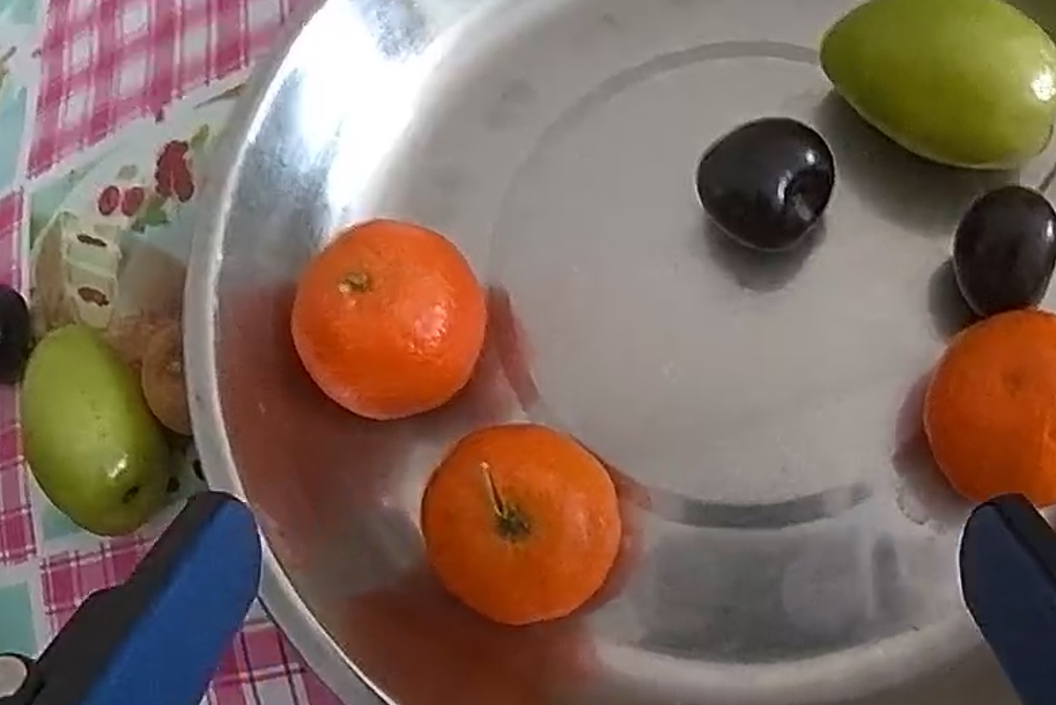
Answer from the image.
Of the two, the silver tray and the dark plum seen at <770, 172>, the one nearest the camera is the dark plum.
The green fruit seen at <943, 68> has a depth from the camera of 15.4 cm.
The real-world distance between the green fruit seen at <943, 68> and the dark plum seen at <770, 172> is approximately 4.2 cm.
The physical width of the dark plum seen at <770, 172> comes out to 2.8 cm.
